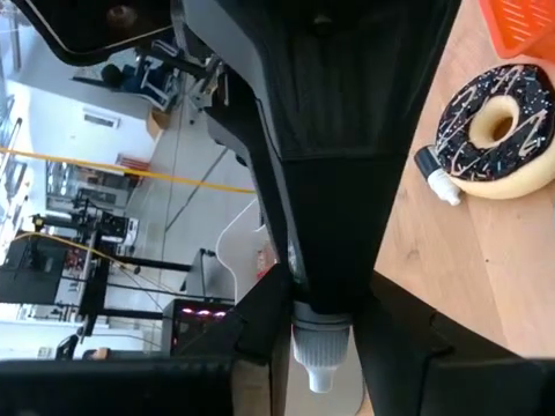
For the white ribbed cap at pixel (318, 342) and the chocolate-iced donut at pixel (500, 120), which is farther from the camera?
chocolate-iced donut
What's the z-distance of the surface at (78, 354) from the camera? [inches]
98.0
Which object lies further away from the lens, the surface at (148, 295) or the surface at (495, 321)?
surface at (148, 295)
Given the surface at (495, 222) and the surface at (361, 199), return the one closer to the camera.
surface at (361, 199)
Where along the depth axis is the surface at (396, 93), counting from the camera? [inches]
2.4
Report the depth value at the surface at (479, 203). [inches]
9.5
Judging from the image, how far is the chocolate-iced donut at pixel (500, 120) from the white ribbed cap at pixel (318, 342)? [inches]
7.6
